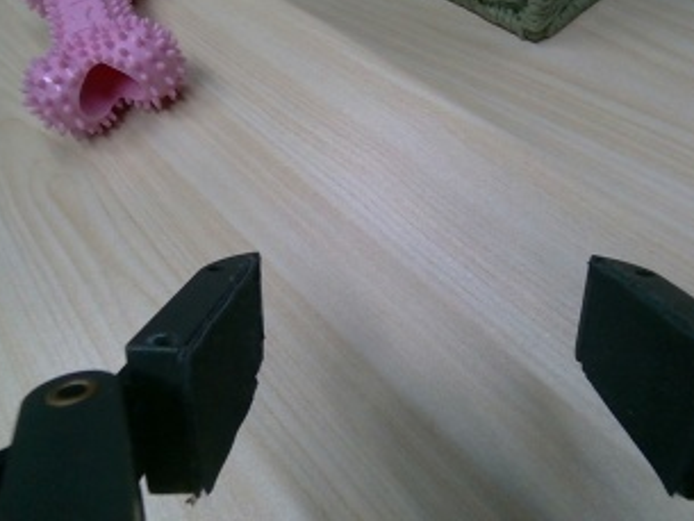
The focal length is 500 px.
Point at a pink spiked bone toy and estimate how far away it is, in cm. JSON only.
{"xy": [110, 64], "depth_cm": 17.7}
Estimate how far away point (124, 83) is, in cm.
19.1
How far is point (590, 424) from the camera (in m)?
0.12
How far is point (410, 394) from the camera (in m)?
0.13
